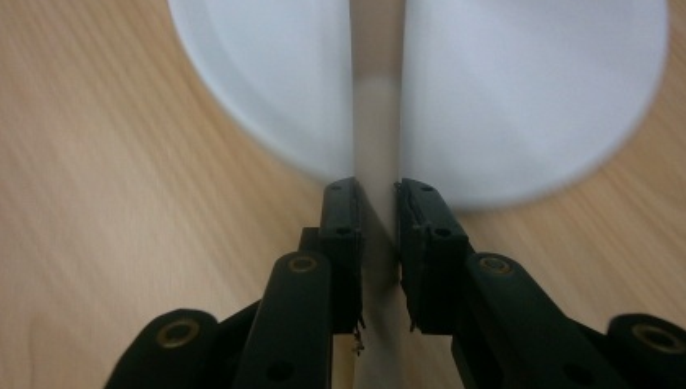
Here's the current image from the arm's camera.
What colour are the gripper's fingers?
Black or very dark grey.
What distance separates the point located at column 526, row 97 from the camera (centimeters)?
13.8 centimetres
Estimate how far from the lens the spot at pixel column 551, row 270 is. Measure in centimeters.
13.0 centimetres
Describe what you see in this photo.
A gripper with two fingers reaches in from the bottom of the view, above a surface with a wood-grain look. A round, white, plate-like object lies beyond the fingers, and a long, pale, blurry strip runs up the middle of the picture.
Checking: how far is the spot at pixel column 353, row 128 from my camera right now (centimeters)?
11.6 centimetres
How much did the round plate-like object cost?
The photo doesn't show its price, so I can't tell.
distance camera the spot at pixel column 221, row 107
Measure in centimeters.
13.3 centimetres
